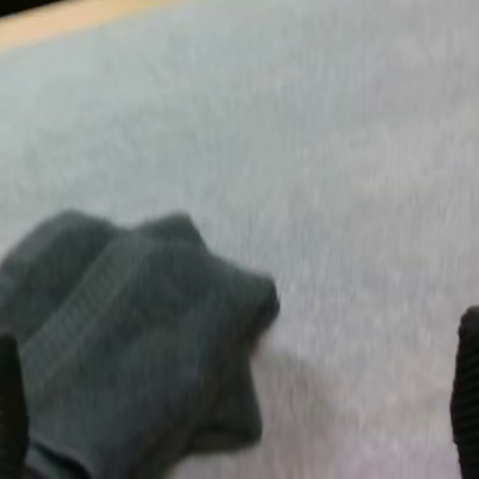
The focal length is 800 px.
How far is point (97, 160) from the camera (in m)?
0.563
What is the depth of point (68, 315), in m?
0.408
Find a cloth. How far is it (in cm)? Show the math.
Position in the image: (101, 301)
Opposite edges: (16, 248), (231, 449)
Size in the image = √((231 − 16)² + (449 − 248)²) = 294 px
Real size ≈ 15.7 cm
Distance = focal length × real size ÷ size in the image = 800 × 15.7 ÷ 294 = 42.7 cm
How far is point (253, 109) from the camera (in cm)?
56.9
